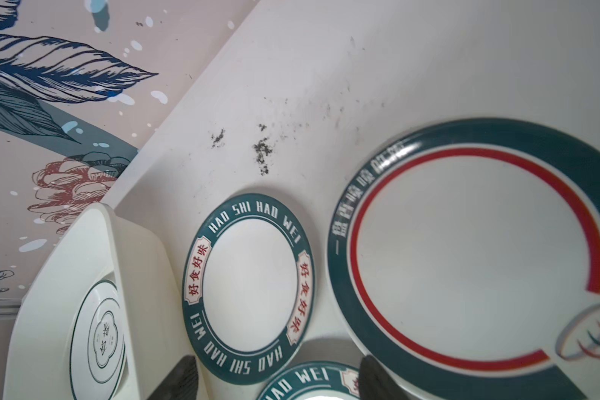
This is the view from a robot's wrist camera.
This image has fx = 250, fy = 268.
<question>How far from the tips of my gripper is the red-ringed plate near (474, 258)?</question>
<answer>approx. 16.2cm</answer>
